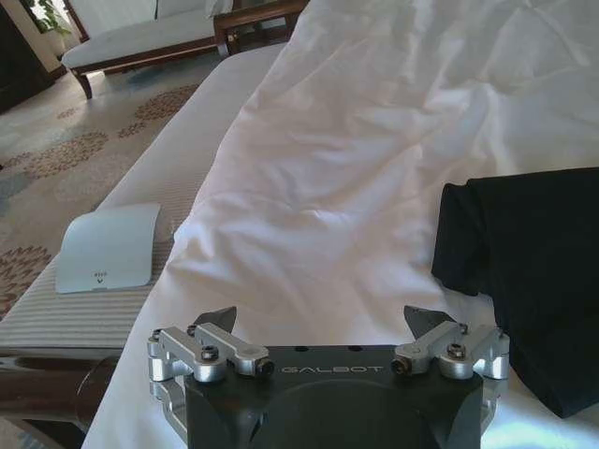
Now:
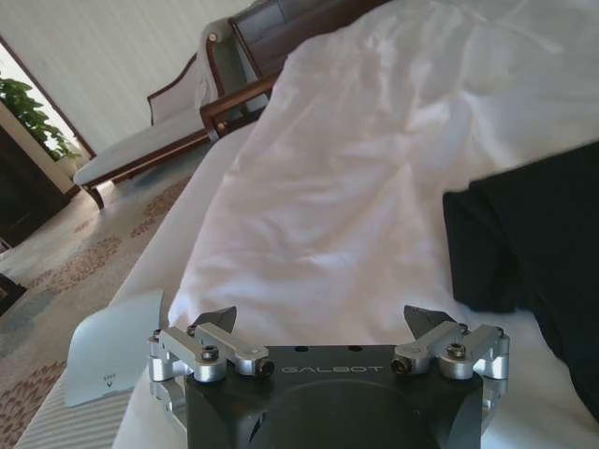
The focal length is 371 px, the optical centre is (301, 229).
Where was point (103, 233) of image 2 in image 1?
[89, 126]
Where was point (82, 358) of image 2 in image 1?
[75, 253]
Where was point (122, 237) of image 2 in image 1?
[109, 134]
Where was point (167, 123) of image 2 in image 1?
[171, 20]
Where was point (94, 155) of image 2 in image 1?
[86, 37]
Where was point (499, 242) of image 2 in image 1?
[480, 240]
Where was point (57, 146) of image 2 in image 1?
[45, 16]
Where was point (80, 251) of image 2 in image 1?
[63, 139]
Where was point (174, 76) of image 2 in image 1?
out of view
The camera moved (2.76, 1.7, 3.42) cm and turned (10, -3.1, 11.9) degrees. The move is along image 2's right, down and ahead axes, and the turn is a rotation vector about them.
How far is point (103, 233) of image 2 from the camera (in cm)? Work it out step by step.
Match in image 1: (89, 126)
Lens distortion: small
Corrected for the turn = (89, 126) rotated by (-10, 3.1, -11.9) degrees = (110, 236)
Shift in x = 110 - 103 = 7 px, too small to triangulate
Depth ≈ 278.6 cm
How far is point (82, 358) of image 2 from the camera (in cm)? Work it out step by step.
Match in image 1: (75, 253)
Lens distortion: small
Corrected for the turn = (75, 253) rotated by (-10, 3.1, -11.9) degrees = (110, 362)
Shift in x = 110 - 82 = 28 px
Pixels from centre = 110 - 301 = -191 px
Depth = (focal length * move right - pixels from centre * move ahead) / shift = (371 * 2.76 - (-191) * 3.42) / 28 = (1023.96 - (-653.22)) / 28 = 1677.18 / 28 = 59.9 cm
